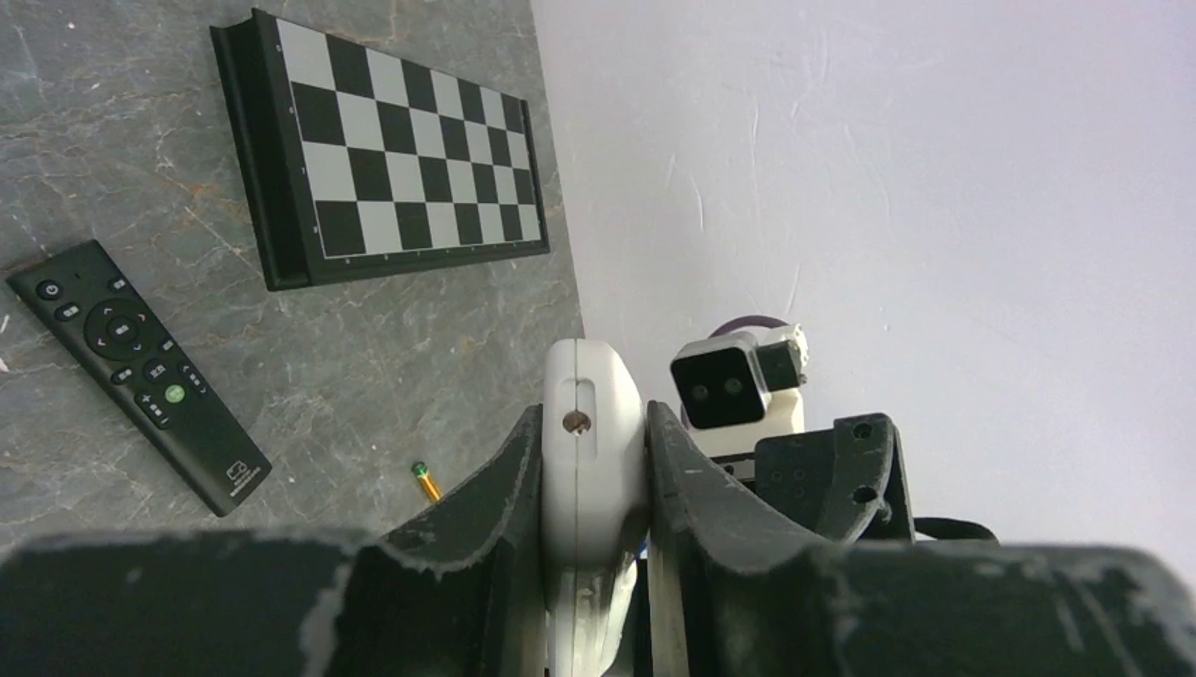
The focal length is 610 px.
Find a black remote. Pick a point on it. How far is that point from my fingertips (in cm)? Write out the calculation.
Where the fingertips would meet: pixel (599, 416), depth ≈ 14.9 cm
Black remote: pixel (85, 302), depth ≈ 27.6 cm
Forward = object depth - fingertip depth = 27.6 - 14.9 = 12.7 cm
Right of the fingertips ≈ -23.7 cm
Down from the fingertips ≈ -3.6 cm
Straight-line distance = sqrt(forward^2 + right^2 + down^2) = sqrt(12.7^2 + (-23.7)^2 + (-3.6)^2) = 27.1 cm
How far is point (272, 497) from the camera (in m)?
0.370
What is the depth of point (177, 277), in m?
0.327
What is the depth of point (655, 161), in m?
0.763
